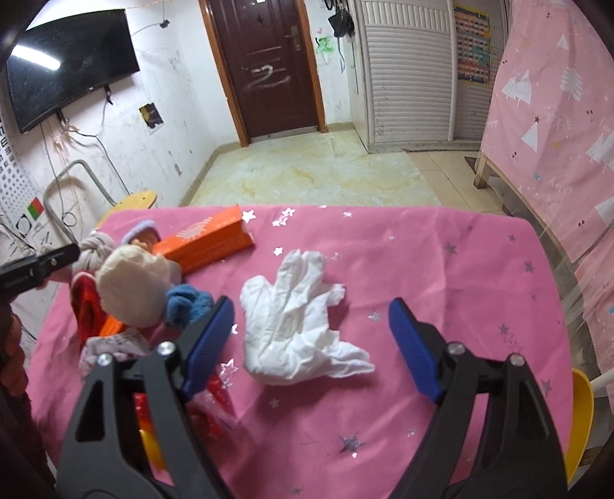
Prompt: I'm trying to tell which is farther from the camera, the crumpled white tissue located at 296,326 or the orange box located at 209,246.
Response: The orange box.

Prompt: At what distance from the camera does the cream ball located at 134,284 appear?
Response: 4.5 in.

Prompt: What depth does the camera see the blue sock located at 188,307 at?
Response: 4.8 in.

Prompt: If I'm looking through this camera, how far away is the point at 406,369?
Response: 4.3 in.

Prompt: What is the distance between the camera and the point at 165,227?
Response: 9.1 in.

Prompt: The point at 278,220 is it farther from camera than the point at 224,368?
Response: Yes.

Prompt: Is the point at 438,299 less than 9 in from the camera?
Response: Yes.

